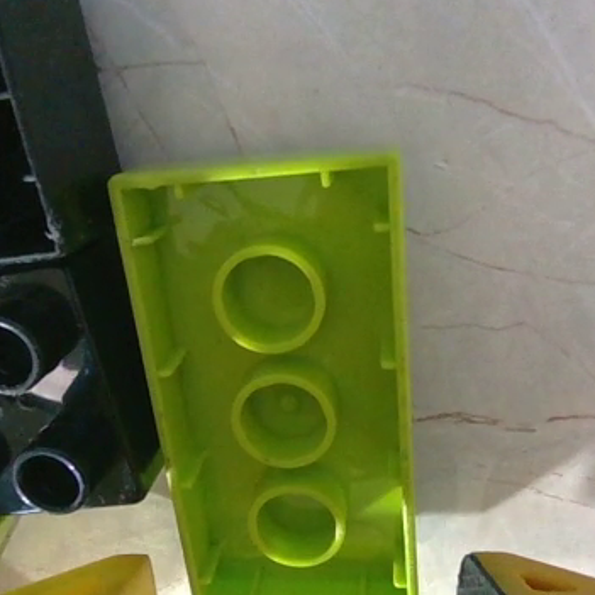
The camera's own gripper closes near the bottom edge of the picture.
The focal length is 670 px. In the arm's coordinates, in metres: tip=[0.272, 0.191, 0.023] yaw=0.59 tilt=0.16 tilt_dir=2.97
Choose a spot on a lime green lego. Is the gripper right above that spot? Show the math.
Lime green lego: pixel (265, 268)
Where the gripper would land: (307, 590)
Offset right in the image ≈ -0.005 m
Offset up in the image ≈ 0.047 m
Image right, in the arm's axes = (cos(yaw), sin(yaw)) = (cos(0.59), sin(0.59)) = (0.831, 0.556)
Image up, in the arm's axes = (-sin(yaw), cos(yaw)) = (-0.556, 0.831)
Move = offset right × image right + offset up × image up = -0.005 × (0.831, 0.556) + 0.047 × (-0.556, 0.831) = (-0.030, 0.036) m
Goal = tip + move = (0.272, 0.191) + (-0.030, 0.036) = (0.242, 0.227) m
Length of the move = √((-0.030)² + 0.036²) = 0.047 m
Lined up (within 0.02 m)? 0.047 ≥ 0.02, so no
